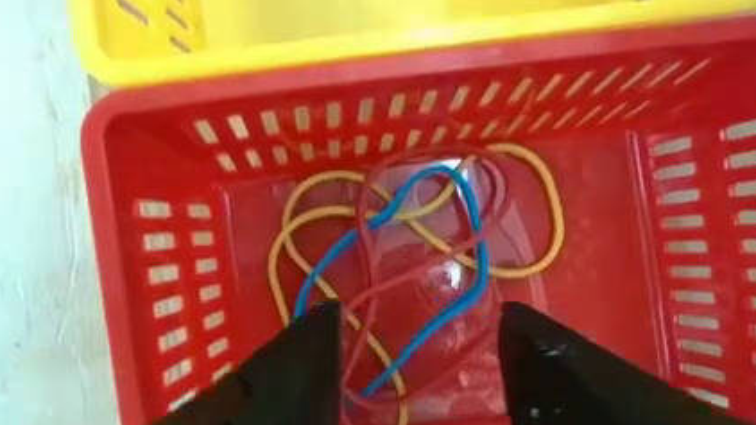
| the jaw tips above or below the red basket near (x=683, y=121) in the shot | below |
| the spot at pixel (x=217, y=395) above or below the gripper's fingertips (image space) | below |
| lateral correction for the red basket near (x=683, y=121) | right |
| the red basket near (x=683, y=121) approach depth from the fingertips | 0.058 m |
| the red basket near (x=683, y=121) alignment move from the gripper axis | right: 0.073 m, up: 0.027 m |
